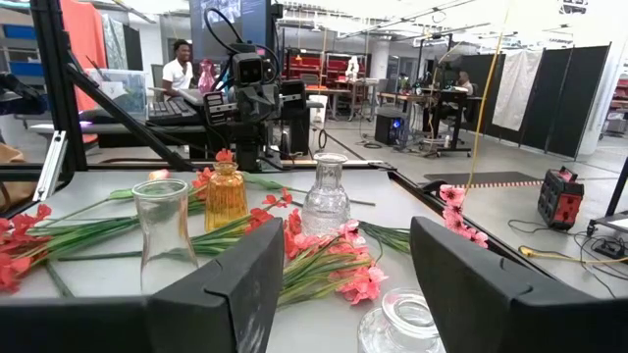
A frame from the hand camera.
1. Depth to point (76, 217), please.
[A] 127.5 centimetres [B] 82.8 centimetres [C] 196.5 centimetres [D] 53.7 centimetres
D
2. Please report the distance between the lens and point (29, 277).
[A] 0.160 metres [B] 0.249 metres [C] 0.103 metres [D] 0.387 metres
D
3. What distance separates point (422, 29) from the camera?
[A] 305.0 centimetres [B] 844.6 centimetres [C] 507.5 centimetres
C
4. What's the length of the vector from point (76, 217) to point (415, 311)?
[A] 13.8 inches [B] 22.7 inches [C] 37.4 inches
B
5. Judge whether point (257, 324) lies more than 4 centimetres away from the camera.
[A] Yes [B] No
A
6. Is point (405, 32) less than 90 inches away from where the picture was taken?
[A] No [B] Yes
A
